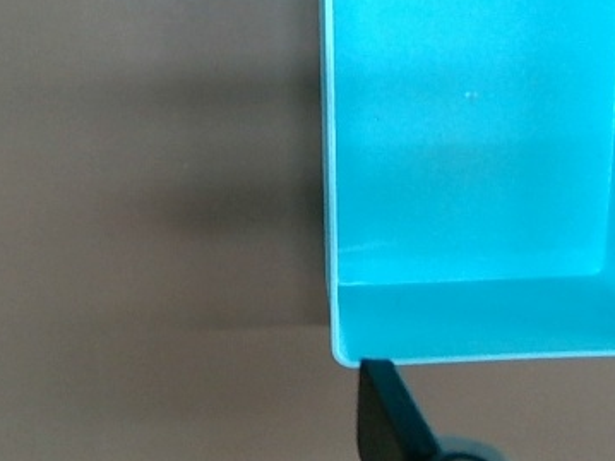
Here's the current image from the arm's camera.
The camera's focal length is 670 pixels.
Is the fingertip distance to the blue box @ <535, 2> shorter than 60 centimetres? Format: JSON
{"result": true}
